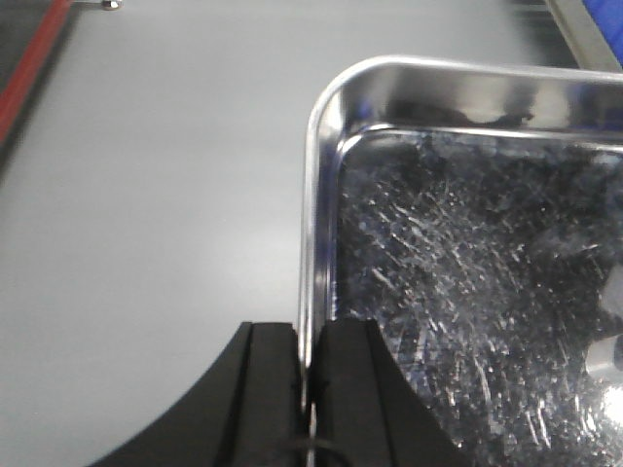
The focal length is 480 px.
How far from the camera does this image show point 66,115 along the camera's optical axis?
1.55 meters

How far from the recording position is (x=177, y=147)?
1.50 metres

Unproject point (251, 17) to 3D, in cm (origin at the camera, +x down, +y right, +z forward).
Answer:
(-75.7, -19.2, 188.6)

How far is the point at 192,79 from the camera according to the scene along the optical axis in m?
1.67

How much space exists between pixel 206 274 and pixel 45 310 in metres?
0.40

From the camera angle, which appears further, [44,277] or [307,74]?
[307,74]

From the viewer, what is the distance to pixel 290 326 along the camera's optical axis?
0.12 m

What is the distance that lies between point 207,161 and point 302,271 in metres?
1.33

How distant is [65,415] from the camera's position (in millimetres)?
1069

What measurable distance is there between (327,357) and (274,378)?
0.46 inches

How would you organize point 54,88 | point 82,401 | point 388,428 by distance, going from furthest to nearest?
point 54,88
point 82,401
point 388,428

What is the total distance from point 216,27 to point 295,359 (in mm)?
1909

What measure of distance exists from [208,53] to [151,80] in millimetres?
236

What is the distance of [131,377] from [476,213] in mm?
1089

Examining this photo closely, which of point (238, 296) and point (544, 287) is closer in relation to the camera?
point (544, 287)

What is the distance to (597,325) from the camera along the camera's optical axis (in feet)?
0.64

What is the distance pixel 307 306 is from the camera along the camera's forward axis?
16.4 cm

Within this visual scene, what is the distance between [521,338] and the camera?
191 millimetres

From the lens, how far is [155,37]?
1.79m

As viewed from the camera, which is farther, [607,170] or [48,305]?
[48,305]

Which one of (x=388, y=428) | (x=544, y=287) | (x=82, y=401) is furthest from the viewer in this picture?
(x=82, y=401)

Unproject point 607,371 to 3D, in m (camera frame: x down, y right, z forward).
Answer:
(0.062, 0.119, 0.189)

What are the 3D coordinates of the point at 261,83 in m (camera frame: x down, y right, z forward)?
(-0.446, -0.138, 1.675)
